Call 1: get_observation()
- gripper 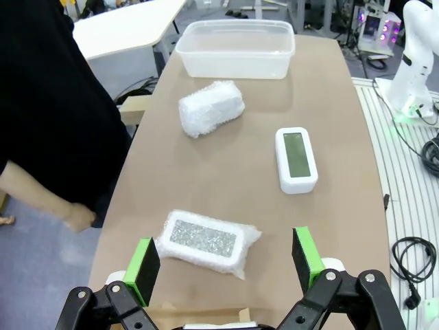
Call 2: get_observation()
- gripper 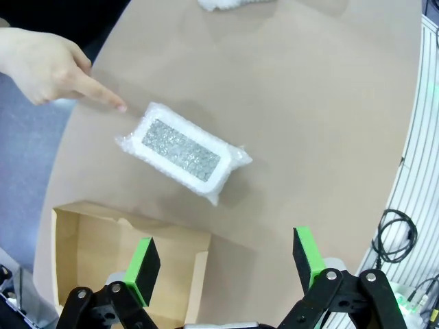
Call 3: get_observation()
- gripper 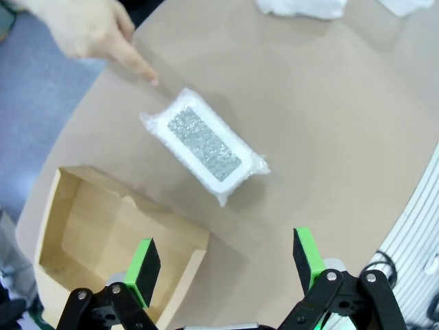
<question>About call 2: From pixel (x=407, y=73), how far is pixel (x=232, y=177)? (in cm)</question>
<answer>Pixel (x=232, y=177) lies at a distance from pixel (x=407, y=73) of about 41.2 cm.</answer>
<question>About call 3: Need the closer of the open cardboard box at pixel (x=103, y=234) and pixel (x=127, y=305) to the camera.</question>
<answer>The open cardboard box at pixel (x=103, y=234) and pixel (x=127, y=305) differ in depth, and the closer of them is pixel (x=127, y=305).</answer>
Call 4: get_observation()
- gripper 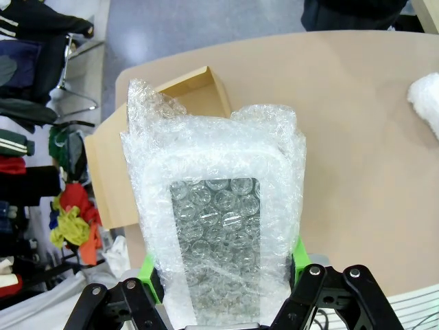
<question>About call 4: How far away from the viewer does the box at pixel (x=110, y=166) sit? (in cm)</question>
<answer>The box at pixel (x=110, y=166) sits 52.3 cm from the camera.</answer>
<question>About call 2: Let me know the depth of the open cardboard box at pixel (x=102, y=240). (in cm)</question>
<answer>The open cardboard box at pixel (x=102, y=240) appears at a camera distance of 39.7 cm.</answer>
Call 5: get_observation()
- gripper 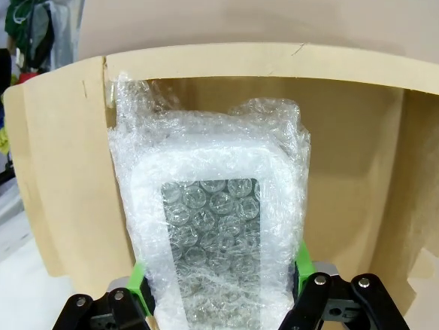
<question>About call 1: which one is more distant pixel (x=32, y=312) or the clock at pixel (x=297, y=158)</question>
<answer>Comparing the clock at pixel (x=297, y=158) and pixel (x=32, y=312), the more distant object is pixel (x=32, y=312).</answer>
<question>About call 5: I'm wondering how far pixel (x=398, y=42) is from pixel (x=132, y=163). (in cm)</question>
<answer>Measured in 3D, the distance from pixel (x=132, y=163) to pixel (x=398, y=42) is 19.8 cm.</answer>
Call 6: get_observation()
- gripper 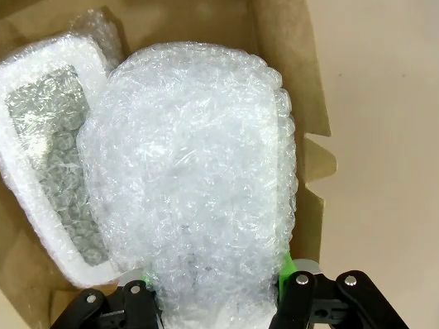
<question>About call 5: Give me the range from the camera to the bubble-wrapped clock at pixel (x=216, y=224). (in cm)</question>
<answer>The estimated depth of the bubble-wrapped clock at pixel (x=216, y=224) from the camera is 10.8 cm.</answer>
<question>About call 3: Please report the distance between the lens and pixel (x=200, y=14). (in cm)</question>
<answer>From the lens, pixel (x=200, y=14) is about 38.3 cm away.</answer>
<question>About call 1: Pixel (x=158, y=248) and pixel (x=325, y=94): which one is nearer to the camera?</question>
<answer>Of pixel (x=158, y=248) and pixel (x=325, y=94), the lower depth value goes to pixel (x=158, y=248).</answer>
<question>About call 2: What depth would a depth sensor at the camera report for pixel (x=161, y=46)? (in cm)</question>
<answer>Pixel (x=161, y=46) appears at a camera distance of 39.2 cm.</answer>
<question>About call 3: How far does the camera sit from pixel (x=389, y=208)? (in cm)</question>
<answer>Relative to the camera, pixel (x=389, y=208) sits at a depth of 38.4 cm.</answer>
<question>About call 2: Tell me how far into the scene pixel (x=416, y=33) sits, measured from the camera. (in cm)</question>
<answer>Pixel (x=416, y=33) has a depth from the camera of 37.2 cm.</answer>
